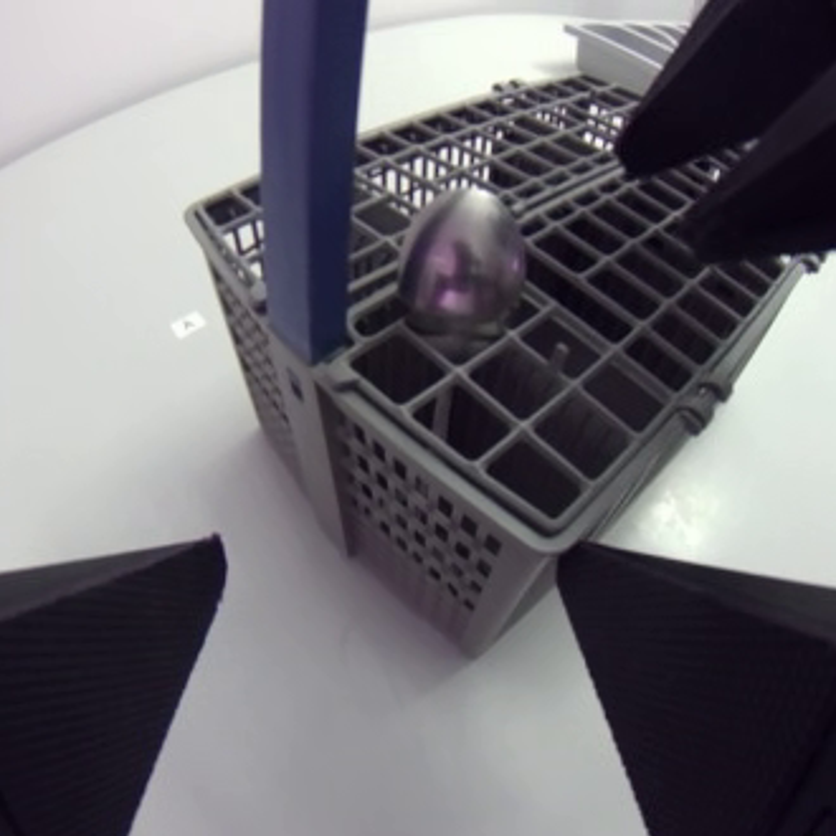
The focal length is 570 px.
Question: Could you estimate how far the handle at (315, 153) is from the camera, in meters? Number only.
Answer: 0.089

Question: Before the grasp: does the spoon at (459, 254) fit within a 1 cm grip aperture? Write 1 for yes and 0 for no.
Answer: 0

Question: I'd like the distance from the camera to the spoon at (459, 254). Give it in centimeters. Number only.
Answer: 11.5

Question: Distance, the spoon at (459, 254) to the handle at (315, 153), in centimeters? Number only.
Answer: 3.9

